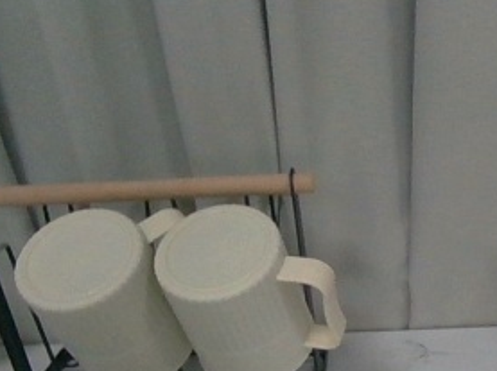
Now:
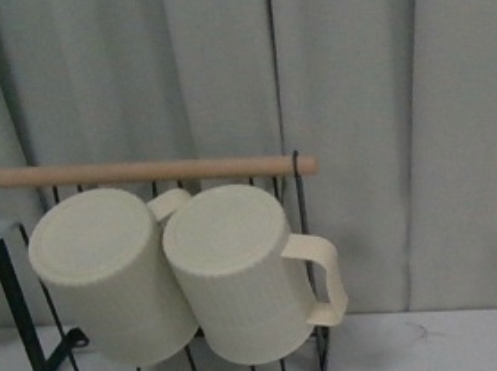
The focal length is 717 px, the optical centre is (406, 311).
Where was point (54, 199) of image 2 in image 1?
[44, 219]
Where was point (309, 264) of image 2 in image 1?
[306, 287]
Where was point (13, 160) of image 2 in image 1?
[2, 178]
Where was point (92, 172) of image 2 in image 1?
[82, 191]
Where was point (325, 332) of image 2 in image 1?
[323, 353]
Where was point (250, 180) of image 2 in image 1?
[245, 199]
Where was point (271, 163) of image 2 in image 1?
[267, 182]
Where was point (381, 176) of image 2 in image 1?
[380, 192]
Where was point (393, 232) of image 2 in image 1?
[393, 249]
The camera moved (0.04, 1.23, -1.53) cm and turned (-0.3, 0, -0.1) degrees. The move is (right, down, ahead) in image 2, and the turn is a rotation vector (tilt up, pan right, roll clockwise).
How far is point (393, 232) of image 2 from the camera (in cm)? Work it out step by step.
In image 1: (393, 249)
Lens distortion: small
Without the rotation = (393, 249) rotated by (0.3, 0, 0.1) degrees = (393, 245)
Parallax in y = 245 - 232 = 13 px
Pixels from centre = 245 - 311 = -66 px
Depth = (focal length * move down - pixels from centre * move ahead) / parallax = (717 * 1.23 - (-66) * (-1.53)) / 13 = (881.91 - 100.98) / 13 = 780.93 / 13 = 60.1 cm
